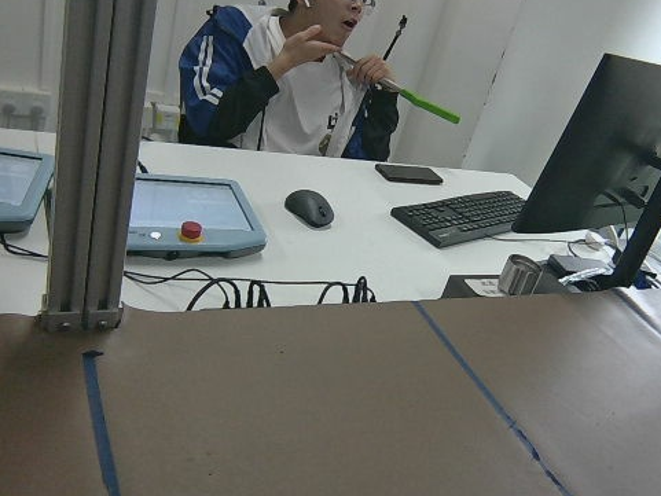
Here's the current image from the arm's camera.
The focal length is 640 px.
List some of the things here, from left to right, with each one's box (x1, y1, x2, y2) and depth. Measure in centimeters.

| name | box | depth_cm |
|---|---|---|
| black computer mouse | [284, 190, 334, 228] | 94.6 |
| black smartphone | [375, 164, 442, 184] | 111.5 |
| black keyboard | [390, 191, 525, 247] | 104.5 |
| silver metal cup | [497, 254, 543, 295] | 84.7 |

